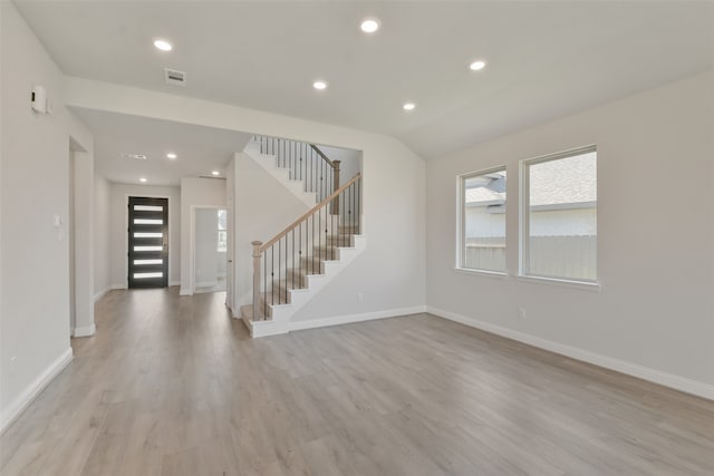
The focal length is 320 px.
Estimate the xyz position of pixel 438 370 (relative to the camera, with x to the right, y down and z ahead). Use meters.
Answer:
(0.79, 1.28, 3.10)

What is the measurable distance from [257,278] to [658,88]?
4661mm

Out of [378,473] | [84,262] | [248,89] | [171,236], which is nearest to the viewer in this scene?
[378,473]

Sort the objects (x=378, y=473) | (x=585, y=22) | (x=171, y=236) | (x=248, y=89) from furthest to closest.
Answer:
(x=171, y=236), (x=248, y=89), (x=585, y=22), (x=378, y=473)

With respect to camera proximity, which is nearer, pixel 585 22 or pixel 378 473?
pixel 378 473

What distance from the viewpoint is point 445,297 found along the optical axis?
512cm

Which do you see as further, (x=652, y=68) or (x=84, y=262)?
(x=84, y=262)

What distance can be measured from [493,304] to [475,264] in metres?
0.69

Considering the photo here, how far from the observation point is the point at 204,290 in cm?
781

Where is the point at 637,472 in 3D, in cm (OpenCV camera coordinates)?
(154, 128, 176)

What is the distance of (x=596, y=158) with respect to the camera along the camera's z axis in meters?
3.30

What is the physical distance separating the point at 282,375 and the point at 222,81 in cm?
296

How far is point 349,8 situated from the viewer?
88.0 inches

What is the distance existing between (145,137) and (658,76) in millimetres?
5499

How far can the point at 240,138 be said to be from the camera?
426cm

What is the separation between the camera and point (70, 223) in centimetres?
412

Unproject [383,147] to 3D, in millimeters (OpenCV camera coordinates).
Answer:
(414, -1426, 5074)

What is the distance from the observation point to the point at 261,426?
218cm

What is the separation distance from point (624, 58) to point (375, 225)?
3.30m

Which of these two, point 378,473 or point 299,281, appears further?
point 299,281

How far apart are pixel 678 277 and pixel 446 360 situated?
84.1 inches

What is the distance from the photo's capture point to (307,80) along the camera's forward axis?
327 cm

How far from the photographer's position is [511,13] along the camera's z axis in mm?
2260
